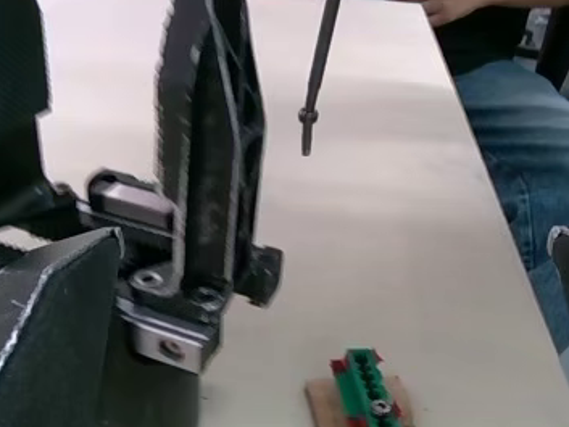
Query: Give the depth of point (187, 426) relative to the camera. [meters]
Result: Close to 0.170 meters.
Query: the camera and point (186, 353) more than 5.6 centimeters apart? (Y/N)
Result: Y
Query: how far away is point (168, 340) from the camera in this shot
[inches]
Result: It's 5.2 inches away.
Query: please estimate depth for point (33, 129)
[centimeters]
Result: Somewhere near 15.2 centimeters.
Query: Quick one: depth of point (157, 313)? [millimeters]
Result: Its depth is about 135 millimeters.
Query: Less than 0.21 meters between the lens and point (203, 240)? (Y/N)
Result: Y
